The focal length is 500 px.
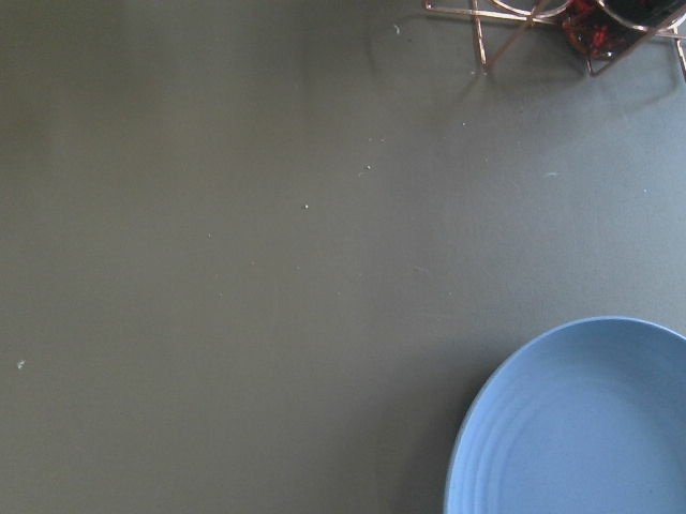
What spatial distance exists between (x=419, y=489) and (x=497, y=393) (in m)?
0.070

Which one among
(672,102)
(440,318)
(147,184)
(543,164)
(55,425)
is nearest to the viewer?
(55,425)

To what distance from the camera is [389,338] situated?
0.296m

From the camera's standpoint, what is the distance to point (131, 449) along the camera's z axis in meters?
0.254

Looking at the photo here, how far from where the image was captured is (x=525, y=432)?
300 mm

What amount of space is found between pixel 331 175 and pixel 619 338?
0.666 ft

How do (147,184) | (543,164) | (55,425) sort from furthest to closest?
1. (543,164)
2. (147,184)
3. (55,425)

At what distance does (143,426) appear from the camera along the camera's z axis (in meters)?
0.257

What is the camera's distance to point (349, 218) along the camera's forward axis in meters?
0.306

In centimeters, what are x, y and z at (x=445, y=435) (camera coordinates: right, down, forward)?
(6.0, 10.3, 29.2)

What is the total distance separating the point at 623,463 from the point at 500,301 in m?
0.126

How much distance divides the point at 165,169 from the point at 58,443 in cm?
15.5

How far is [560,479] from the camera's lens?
0.980ft

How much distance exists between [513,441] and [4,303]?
0.955 ft

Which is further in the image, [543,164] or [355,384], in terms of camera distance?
[543,164]

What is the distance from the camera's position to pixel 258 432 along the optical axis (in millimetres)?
269

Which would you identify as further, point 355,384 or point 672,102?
point 672,102

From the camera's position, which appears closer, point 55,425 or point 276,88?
point 55,425

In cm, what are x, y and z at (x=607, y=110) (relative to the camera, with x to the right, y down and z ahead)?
(19.6, -11.1, 36.9)

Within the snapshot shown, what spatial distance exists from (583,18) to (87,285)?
363mm

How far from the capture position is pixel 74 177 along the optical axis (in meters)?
0.276

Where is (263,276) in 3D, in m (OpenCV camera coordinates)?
(-0.046, 0.010, 0.287)

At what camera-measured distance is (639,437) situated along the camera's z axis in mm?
317
